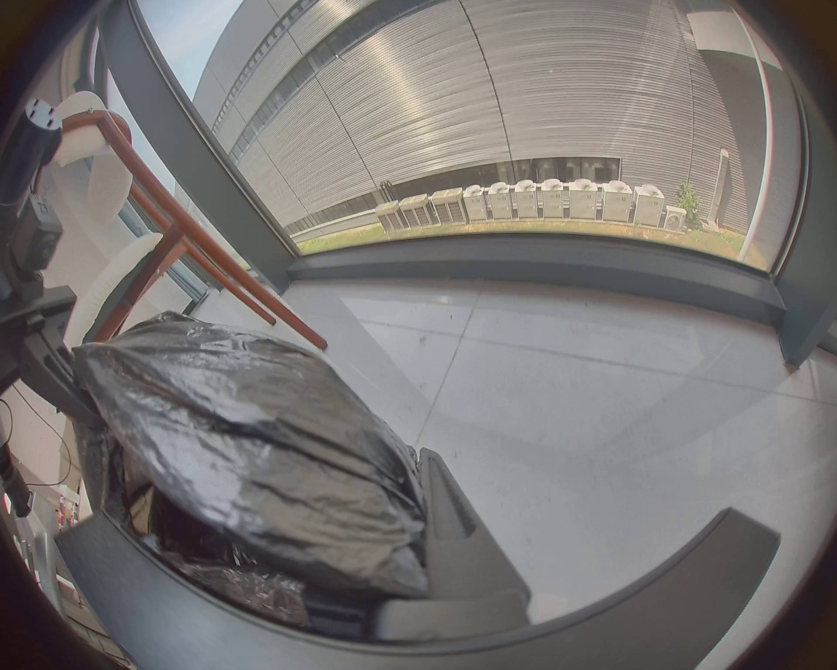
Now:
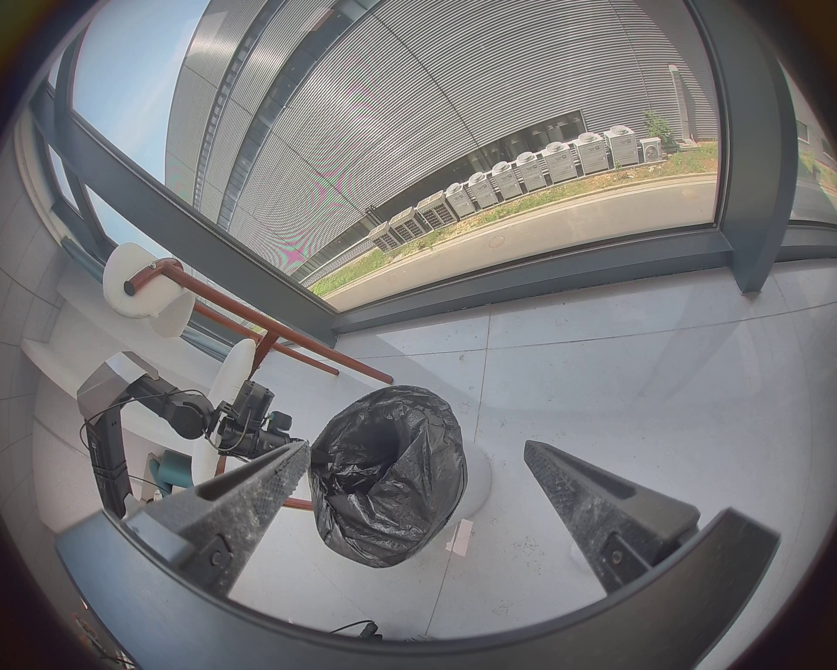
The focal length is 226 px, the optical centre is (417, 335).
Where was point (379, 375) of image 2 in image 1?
[311, 336]
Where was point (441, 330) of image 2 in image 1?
[410, 299]
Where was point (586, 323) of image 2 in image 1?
[617, 338]
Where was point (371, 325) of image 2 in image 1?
[331, 276]
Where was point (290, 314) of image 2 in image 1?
[245, 239]
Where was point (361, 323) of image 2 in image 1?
[320, 271]
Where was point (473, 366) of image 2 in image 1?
[438, 356]
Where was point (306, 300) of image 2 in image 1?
[270, 229]
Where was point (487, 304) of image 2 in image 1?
[481, 280]
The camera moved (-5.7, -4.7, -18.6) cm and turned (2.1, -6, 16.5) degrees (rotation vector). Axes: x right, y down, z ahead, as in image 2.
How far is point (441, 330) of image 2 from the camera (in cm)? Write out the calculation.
Match in image 1: (410, 299)
Lens distortion: small
Without the rotation = (410, 299) rotated by (-2.1, 6, -16.5) degrees = (425, 307)
Disparity in y = 307 - 330 = -23 px
Pixels from centre = 307 - 335 = -28 px
Depth = (focal length * move down - pixels from centre * move ahead) / disparity = (226 * (-4.7) - (-28) * (-18.6)) / (-23) = (-1062.2 - 520.8) / (-23) = -1583 / (-23) = 68.8 cm
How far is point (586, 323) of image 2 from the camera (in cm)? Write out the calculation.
Match in image 1: (617, 338)
Lens distortion: too large to triangulate
Estimated depth ~ 42.5 cm
